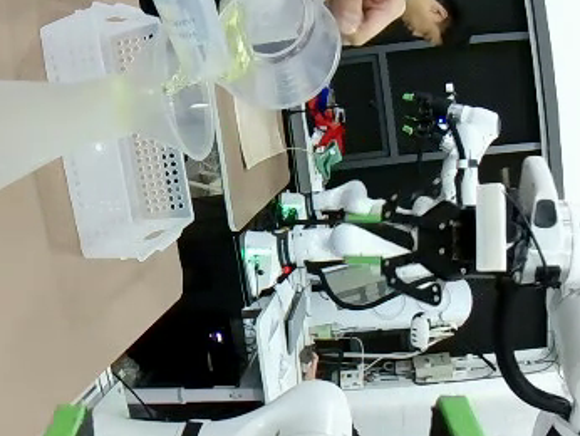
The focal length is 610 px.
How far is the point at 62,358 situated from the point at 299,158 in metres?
3.094

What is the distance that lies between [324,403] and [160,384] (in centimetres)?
189.0

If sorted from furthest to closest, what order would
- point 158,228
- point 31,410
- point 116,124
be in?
point 158,228 > point 31,410 > point 116,124

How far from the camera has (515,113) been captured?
476.4cm

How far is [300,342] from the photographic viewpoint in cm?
254.2

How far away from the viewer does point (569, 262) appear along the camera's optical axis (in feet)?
1.829

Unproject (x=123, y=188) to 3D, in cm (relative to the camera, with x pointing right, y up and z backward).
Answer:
(-20.6, 3.7, -73.1)

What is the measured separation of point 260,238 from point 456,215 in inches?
55.89

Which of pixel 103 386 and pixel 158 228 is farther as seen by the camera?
pixel 103 386

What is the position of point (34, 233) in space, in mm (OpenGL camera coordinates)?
(-255, -14, -569)

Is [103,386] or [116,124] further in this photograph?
[103,386]

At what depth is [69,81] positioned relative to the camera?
2.033 feet

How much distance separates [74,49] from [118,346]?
35.8 centimetres

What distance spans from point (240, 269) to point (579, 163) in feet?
11.667

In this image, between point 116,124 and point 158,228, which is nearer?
point 116,124

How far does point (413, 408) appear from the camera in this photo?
4405 mm

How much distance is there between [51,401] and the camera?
552 millimetres

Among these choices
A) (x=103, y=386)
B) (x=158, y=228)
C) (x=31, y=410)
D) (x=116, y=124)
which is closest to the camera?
(x=116, y=124)

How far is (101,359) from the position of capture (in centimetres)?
67.1

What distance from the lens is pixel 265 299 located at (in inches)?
82.03

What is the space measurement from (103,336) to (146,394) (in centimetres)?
153.6

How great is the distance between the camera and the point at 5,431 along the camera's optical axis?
0.473 m

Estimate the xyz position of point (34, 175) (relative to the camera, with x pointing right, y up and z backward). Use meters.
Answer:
(-0.260, 0.046, -0.581)
